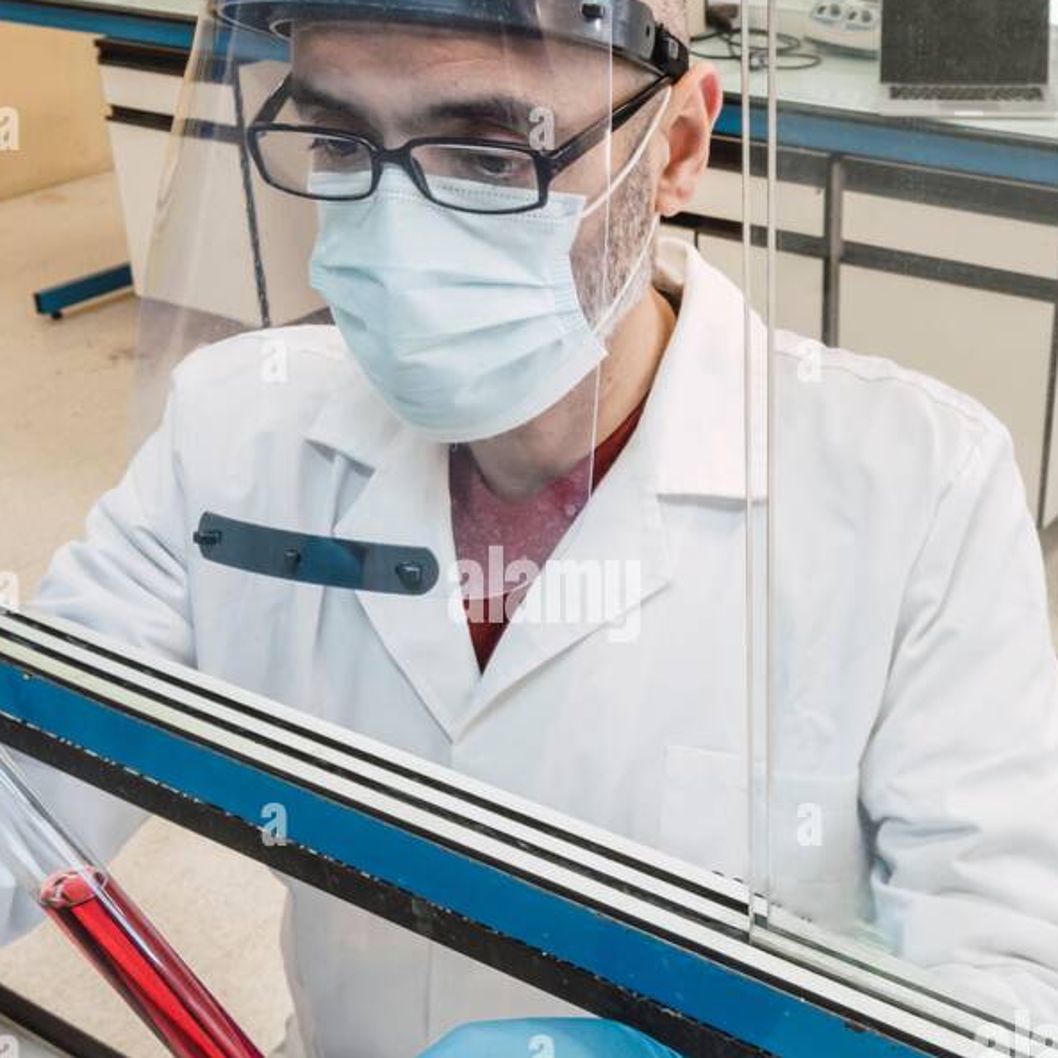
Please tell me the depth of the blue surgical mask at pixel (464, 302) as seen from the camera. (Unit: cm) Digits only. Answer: 85.8
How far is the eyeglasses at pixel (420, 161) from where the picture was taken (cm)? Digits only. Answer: 82.6
